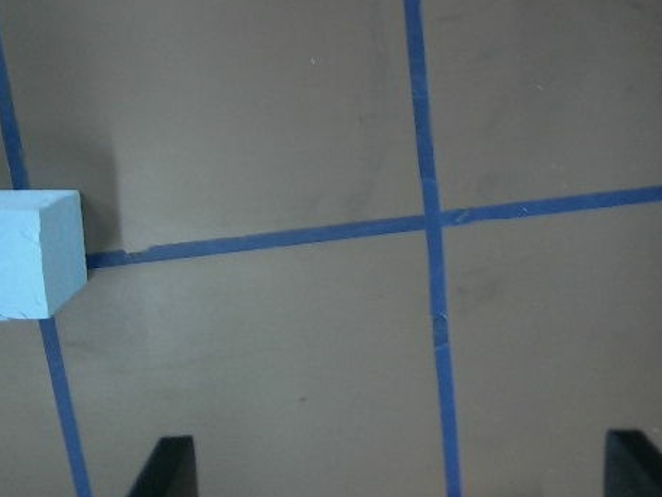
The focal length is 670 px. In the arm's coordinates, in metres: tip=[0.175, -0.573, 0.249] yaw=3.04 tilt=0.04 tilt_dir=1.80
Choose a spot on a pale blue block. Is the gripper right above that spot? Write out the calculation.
Pale blue block: pixel (6, 248)
Spot straight below the gripper: (361, 239)
Error right in the picture ≈ -0.188 m
Error up in the picture ≈ 0.011 m
Picture right, in the arm's axes = (cos(yaw), sin(yaw)) = (cos(3.04), sin(3.04)) = (-0.995, 0.101)
Picture up, in the arm's axes = (-sin(yaw), cos(yaw)) = (-0.101, -0.995)
Move = error right * picture right + error up * picture up = -0.188 * (-0.995, 0.101) + 0.011 * (-0.101, -0.995) = (0.186, -0.030) m
Goal = tip + move = (0.175, -0.573) + (0.186, -0.030) = (0.361, -0.603) m
Length of the move = sqrt(0.186^2 + (-0.030)^2) = 0.188 m
Lined up (within 0.02 m)? 0.188 >= 0.02, so no
